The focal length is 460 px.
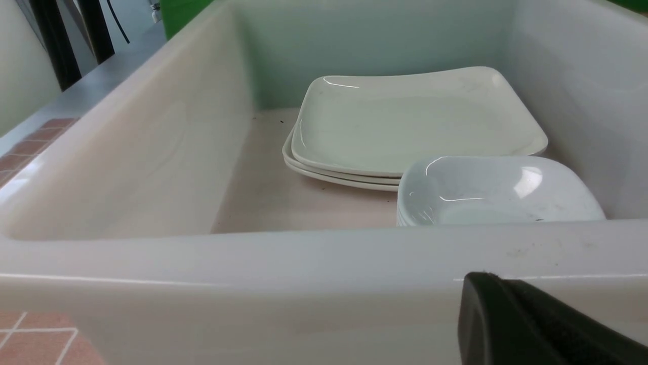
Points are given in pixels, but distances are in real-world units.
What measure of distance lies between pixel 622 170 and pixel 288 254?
323 mm

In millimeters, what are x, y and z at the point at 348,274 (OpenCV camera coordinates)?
(7, 27, 145)

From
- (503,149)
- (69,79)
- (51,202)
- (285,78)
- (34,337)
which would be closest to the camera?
(51,202)

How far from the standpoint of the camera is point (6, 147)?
22.42 inches

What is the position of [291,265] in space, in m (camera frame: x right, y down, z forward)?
(-0.011, 0.025, 0.150)

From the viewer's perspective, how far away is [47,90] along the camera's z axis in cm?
96.5

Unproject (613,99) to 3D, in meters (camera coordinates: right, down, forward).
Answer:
(0.234, -0.072, 0.374)

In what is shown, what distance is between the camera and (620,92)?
36.5cm

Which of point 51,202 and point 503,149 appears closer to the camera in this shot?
point 51,202

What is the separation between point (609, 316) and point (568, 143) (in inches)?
13.36

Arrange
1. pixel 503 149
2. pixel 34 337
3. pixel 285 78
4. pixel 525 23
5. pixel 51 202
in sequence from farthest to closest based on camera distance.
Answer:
pixel 285 78
pixel 525 23
pixel 503 149
pixel 34 337
pixel 51 202

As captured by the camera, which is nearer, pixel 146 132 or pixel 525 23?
pixel 146 132

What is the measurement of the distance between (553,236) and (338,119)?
381mm

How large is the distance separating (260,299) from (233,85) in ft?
1.35

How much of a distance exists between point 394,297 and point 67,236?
169 mm

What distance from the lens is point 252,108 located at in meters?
0.59

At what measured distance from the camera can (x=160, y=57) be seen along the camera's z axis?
0.37 metres

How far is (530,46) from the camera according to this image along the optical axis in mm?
521

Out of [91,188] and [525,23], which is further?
[525,23]

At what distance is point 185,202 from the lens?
367mm

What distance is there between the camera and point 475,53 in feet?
1.91

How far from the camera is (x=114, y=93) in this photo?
306mm

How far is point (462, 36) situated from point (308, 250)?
1.642 feet
